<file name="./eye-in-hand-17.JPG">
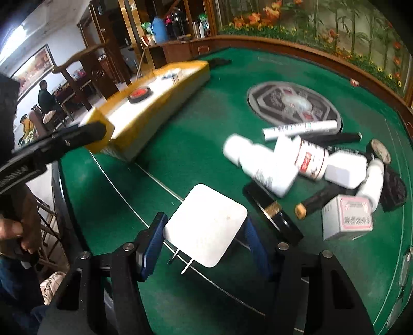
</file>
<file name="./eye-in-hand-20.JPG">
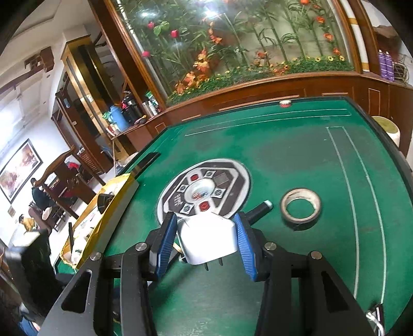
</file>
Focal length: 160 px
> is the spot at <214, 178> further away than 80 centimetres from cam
nope
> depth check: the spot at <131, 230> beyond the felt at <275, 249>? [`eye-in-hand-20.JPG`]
yep
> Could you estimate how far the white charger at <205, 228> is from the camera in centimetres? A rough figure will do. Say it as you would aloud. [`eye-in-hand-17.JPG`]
ten centimetres
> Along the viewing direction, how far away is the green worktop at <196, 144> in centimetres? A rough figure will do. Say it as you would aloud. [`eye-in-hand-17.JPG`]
twenty-one centimetres
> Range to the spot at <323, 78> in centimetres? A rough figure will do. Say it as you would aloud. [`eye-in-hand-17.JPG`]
thirty-one centimetres
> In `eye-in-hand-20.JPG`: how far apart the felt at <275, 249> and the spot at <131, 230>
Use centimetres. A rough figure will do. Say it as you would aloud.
thirty centimetres
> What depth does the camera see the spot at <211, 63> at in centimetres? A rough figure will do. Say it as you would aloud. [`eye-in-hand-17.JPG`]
forty centimetres
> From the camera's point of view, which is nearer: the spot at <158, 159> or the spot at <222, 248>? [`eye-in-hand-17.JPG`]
the spot at <222, 248>
